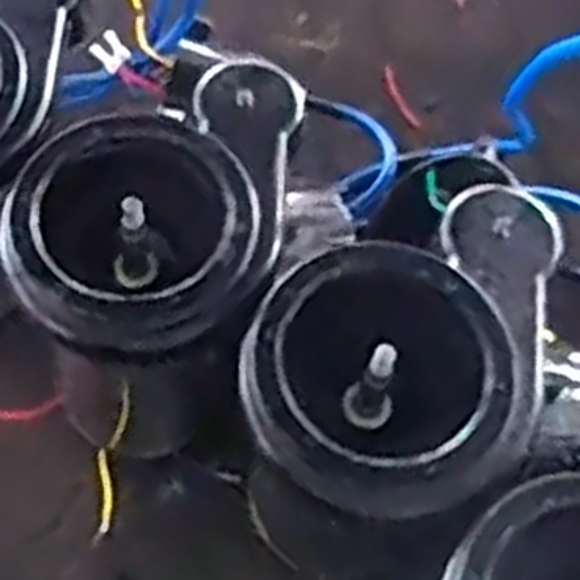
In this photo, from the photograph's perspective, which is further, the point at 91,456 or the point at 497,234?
the point at 91,456

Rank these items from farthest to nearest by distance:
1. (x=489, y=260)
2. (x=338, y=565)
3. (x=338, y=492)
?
(x=338, y=565) > (x=489, y=260) > (x=338, y=492)

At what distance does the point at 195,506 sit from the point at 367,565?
0.096m

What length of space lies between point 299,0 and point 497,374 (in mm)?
392

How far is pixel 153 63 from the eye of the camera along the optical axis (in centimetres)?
69.9

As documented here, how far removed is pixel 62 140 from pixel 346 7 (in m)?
0.331

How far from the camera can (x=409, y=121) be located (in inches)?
30.03

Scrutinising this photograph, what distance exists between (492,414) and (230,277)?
0.399ft

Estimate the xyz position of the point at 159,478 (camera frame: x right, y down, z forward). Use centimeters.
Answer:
(-7.1, 10.1, 65.4)

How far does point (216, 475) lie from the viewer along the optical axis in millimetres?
658

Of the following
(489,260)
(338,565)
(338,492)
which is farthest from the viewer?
(338,565)

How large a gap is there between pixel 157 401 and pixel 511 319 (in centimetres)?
22.5

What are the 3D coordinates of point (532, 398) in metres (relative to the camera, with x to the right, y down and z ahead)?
(0.099, 0.043, 0.499)

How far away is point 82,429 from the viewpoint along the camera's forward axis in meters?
0.662

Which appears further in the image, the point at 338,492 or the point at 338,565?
the point at 338,565

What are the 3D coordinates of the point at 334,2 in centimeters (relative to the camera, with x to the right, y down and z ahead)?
(3.1, -20.0, 80.5)

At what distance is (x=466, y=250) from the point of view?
530 millimetres

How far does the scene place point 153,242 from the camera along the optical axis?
1.858 feet

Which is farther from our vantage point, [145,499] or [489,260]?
[145,499]

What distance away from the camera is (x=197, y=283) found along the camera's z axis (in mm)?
506

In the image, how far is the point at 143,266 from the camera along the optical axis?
1.826 ft

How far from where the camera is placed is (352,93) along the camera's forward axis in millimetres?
782

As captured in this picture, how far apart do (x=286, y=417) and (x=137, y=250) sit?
0.403 feet
